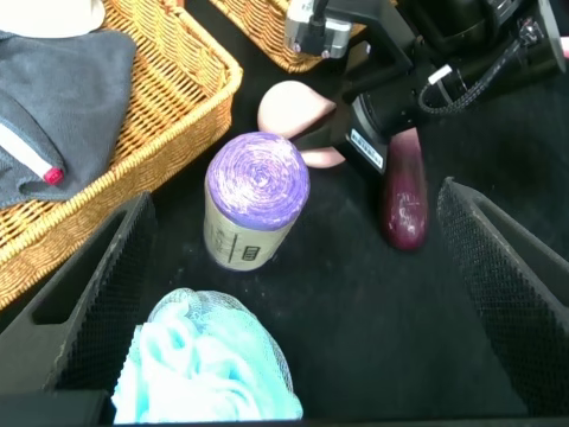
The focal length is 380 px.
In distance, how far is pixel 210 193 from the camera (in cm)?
22.6

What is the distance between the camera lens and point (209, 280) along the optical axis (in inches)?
12.19

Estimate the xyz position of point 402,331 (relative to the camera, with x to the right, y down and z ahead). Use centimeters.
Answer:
(10.1, 10.1, 33.3)

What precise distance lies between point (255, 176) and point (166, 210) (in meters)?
0.128

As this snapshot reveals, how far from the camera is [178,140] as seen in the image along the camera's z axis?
0.292 meters

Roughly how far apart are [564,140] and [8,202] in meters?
0.584

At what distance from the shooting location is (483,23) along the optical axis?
226mm

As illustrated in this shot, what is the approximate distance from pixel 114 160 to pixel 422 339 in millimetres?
305

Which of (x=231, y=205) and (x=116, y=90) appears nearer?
(x=231, y=205)

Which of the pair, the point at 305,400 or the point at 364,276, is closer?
the point at 305,400

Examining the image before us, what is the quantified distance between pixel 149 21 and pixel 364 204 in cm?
26.2

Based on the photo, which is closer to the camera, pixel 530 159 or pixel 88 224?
pixel 88 224

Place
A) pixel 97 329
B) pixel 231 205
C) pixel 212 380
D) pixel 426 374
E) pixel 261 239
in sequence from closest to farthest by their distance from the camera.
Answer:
1. pixel 97 329
2. pixel 212 380
3. pixel 231 205
4. pixel 261 239
5. pixel 426 374

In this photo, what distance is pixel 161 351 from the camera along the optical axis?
20.9cm

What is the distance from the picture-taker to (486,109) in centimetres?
46.0

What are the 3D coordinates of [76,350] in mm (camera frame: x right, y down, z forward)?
(-37, 25, 67)

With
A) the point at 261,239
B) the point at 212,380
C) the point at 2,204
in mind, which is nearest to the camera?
the point at 212,380

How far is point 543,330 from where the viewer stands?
0.081 m

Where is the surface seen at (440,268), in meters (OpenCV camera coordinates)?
(0.145, 0.052, 0.365)

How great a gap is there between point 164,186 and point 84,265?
0.256 m

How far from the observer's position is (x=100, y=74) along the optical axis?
12.84 inches

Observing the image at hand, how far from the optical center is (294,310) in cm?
31.6

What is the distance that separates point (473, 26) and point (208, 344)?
0.782 feet
